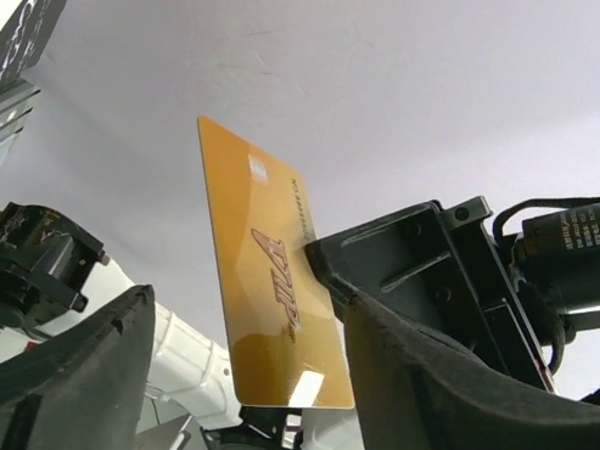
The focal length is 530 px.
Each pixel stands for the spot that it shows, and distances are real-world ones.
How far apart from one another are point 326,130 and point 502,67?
8.93 inches

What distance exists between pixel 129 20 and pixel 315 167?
0.943 feet

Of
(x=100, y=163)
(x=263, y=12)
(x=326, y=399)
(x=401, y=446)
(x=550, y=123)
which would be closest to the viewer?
(x=401, y=446)

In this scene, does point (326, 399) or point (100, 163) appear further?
point (100, 163)

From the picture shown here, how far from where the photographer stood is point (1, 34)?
0.41 m

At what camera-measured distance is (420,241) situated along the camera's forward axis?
0.750 ft

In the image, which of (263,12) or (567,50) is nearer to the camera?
(263,12)

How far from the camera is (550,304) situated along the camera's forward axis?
0.29 metres

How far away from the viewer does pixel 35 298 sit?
36.7cm

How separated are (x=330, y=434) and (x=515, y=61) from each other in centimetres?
49.7

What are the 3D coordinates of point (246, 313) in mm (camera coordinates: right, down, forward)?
(-14, 23, 136)

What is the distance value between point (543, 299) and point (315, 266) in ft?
0.56

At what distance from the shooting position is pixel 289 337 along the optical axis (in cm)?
14.7

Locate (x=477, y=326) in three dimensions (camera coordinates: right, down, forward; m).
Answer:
(0.073, 0.042, 0.224)

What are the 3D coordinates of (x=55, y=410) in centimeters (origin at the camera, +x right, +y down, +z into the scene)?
(-3.7, 2.8, 7.5)

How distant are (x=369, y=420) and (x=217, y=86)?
0.57 metres

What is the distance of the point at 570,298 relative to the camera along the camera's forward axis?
0.28 meters

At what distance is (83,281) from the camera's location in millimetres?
395

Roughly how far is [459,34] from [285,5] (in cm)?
21.3

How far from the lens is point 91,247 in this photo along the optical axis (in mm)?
412

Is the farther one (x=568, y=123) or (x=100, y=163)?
(x=568, y=123)

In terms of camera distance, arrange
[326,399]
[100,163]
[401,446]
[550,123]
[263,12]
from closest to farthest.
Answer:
[401,446]
[326,399]
[263,12]
[100,163]
[550,123]

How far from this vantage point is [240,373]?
0.412 feet
